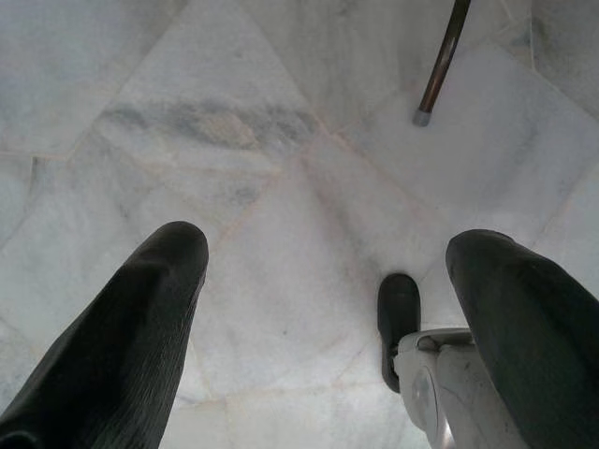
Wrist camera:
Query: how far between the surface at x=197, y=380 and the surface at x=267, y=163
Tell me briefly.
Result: About 37.4 cm, straight-line.
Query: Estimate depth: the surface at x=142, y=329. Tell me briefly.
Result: That's 6.4 cm.
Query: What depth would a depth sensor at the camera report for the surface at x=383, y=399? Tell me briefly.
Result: Roughly 60.8 cm.
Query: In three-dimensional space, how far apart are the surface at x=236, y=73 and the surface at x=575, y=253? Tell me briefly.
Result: I'd say 61.2 cm.
